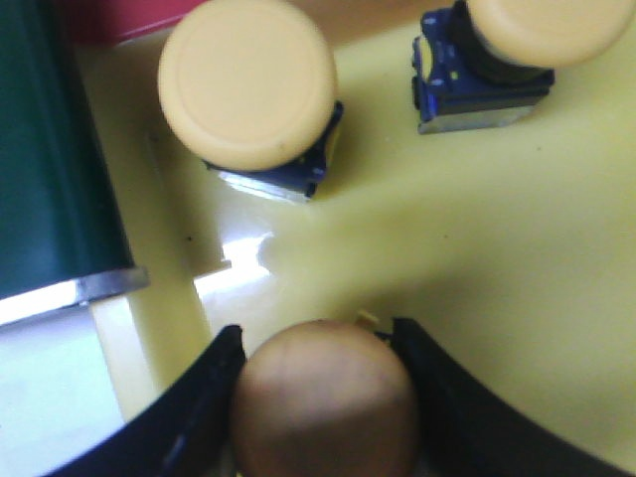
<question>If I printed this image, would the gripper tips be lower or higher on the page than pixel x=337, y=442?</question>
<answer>higher</answer>
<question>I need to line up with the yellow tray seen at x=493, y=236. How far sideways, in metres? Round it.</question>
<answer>0.06 right</answer>
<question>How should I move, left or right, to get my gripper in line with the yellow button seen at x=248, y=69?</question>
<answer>left</answer>
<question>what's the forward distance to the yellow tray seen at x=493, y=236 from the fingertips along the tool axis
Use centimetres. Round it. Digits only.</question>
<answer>7</answer>
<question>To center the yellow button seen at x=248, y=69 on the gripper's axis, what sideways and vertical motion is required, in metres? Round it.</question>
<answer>0.02 left / 0.07 up</answer>
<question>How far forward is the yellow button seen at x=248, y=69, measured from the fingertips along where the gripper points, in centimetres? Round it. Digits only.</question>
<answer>1</answer>
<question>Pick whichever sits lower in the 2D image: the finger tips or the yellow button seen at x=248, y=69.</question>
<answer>the finger tips</answer>
